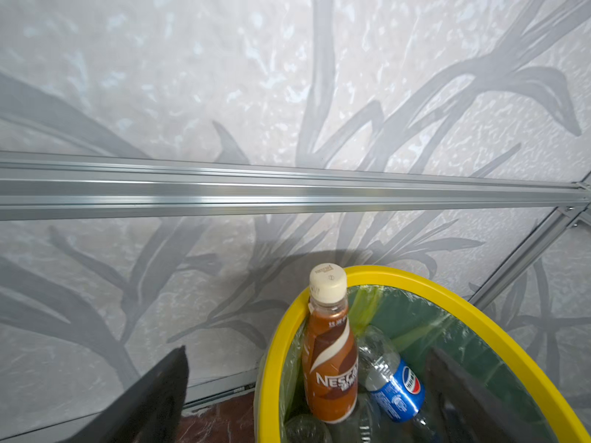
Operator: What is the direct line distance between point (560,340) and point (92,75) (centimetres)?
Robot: 87.7
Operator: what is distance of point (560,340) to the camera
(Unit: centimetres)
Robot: 52.9
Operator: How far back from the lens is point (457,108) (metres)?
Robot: 0.276
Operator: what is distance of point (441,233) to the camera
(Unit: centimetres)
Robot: 43.5
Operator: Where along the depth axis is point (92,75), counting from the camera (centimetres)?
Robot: 16.6
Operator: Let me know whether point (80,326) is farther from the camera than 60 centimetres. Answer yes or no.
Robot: no
